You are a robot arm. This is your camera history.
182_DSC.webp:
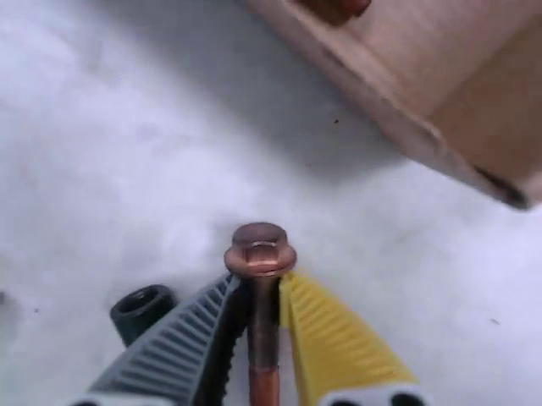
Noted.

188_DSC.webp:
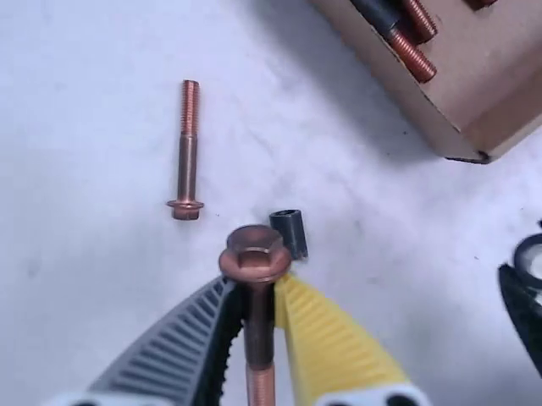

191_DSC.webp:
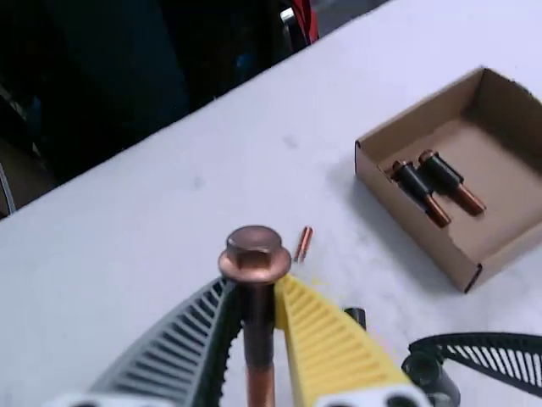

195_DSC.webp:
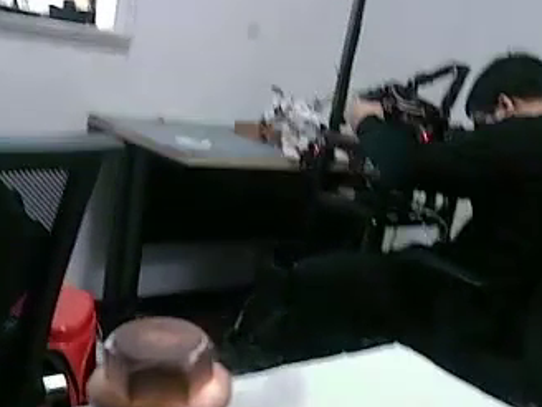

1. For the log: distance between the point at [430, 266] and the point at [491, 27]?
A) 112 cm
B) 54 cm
A
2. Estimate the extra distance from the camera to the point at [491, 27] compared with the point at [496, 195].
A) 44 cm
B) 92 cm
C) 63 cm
B
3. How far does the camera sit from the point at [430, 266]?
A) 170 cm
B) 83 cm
A
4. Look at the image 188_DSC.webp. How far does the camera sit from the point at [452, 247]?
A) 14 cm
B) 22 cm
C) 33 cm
B
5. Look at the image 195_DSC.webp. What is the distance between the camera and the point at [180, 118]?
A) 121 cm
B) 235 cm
B
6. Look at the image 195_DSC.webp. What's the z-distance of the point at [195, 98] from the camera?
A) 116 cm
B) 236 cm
B
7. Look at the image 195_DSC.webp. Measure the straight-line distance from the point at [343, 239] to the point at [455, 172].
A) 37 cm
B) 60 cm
B
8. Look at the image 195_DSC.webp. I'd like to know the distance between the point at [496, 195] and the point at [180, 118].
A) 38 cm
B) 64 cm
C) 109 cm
C
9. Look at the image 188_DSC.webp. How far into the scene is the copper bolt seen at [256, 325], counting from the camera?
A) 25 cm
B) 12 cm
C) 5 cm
B
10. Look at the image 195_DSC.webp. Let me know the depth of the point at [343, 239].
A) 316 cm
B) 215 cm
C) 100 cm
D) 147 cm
B
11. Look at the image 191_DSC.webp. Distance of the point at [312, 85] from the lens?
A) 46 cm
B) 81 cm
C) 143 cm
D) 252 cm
A
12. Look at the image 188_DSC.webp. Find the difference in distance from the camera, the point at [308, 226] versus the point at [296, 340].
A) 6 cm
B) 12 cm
B
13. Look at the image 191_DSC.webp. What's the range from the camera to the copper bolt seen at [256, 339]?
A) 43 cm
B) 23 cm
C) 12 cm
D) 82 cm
C
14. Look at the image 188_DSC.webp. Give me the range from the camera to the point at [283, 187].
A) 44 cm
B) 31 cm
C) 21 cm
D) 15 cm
C
